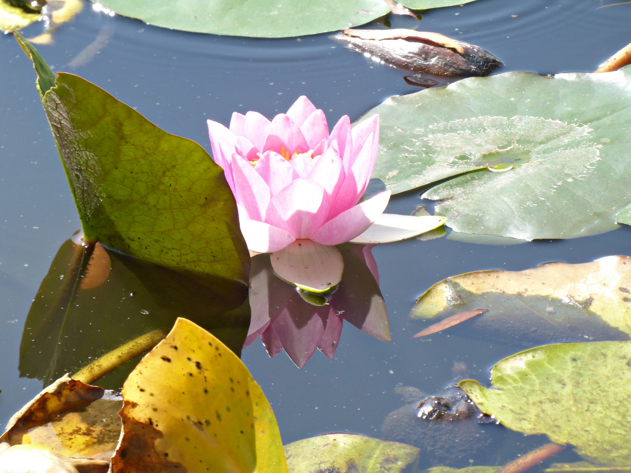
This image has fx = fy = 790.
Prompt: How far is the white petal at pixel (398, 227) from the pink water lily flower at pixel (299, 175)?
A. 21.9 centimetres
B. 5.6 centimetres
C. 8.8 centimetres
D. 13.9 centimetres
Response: C

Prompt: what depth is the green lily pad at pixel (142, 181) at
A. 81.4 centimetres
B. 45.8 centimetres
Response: B

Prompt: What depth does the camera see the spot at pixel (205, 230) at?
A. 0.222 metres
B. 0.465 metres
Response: B

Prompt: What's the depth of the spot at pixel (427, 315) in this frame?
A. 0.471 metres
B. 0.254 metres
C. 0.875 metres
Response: A

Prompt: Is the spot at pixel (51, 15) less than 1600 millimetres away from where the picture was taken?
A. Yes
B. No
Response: A

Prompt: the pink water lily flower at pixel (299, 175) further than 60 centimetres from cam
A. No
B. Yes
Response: A

